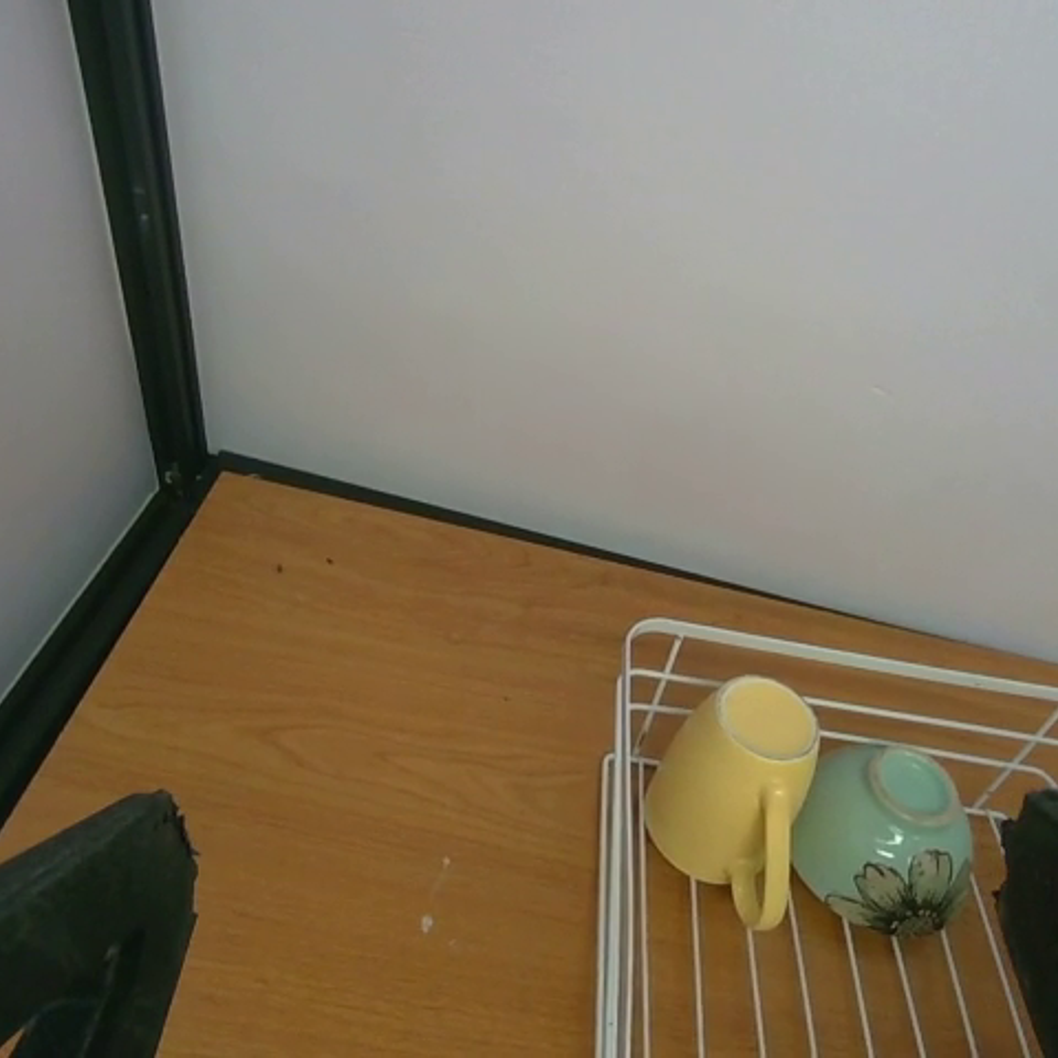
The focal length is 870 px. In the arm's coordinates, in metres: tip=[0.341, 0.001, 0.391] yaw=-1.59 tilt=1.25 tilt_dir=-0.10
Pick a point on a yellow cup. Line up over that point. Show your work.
Yellow cup: at (730, 783)
Going straight down, the gripper lands: below the image
Error right in the image ≈ 0.140 m
Error up in the image ≈ 0.186 m
Image right, in the arm's axes = (cos(yaw), sin(yaw)) = (cos(-1.59), sin(-1.59)) = (-0.019, -1.000)
Image up, in the arm's axes = (-sin(yaw), cos(yaw)) = (1.000, -0.019)
Move = error right * image right + error up * image up = 0.140 * (-0.019, -1.000) + 0.186 * (1.000, -0.019) = (0.183, -0.144) m
New position = tip + move = (0.341, 0.001) + (0.183, -0.144) = (0.524, -0.143) m
Length of the move = sqrt(0.183^2 + (-0.144)^2) = 0.233 m
Already lined up (within 0.02 m)? 0.233 >= 0.02, so no
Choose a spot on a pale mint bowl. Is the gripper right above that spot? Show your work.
Pale mint bowl: at (882, 838)
Going straight down, the gripper lands: below the image
Error right in the image ≈ 0.240 m
Error up in the image ≈ 0.182 m
Image right, in the arm's axes = (cos(yaw), sin(yaw)) = (cos(-1.59), sin(-1.59)) = (-0.019, -1.000)
Image up, in the arm's axes = (-sin(yaw), cos(yaw)) = (1.000, -0.019)
Move = error right * image right + error up * image up = 0.240 * (-0.019, -1.000) + 0.182 * (1.000, -0.019) = (0.177, -0.243) m
New position = tip + move = (0.341, 0.001) + (0.177, -0.243) = (0.518, -0.242) m
Length of the move = sqrt(0.177^2 + (-0.243)^2) = 0.301 m
Lined up (within 0.02 m)? 0.301 >= 0.02, so no
